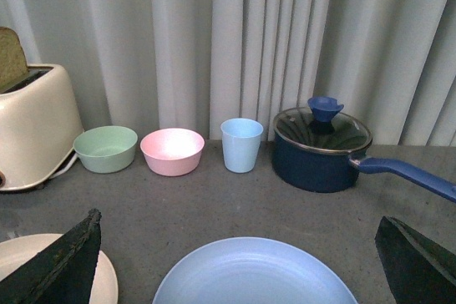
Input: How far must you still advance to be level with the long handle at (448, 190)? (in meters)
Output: 0.263 m
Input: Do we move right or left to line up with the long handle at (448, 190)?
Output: right
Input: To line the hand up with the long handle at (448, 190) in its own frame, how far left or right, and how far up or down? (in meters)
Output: 0.297 m to the right; 0.185 m down
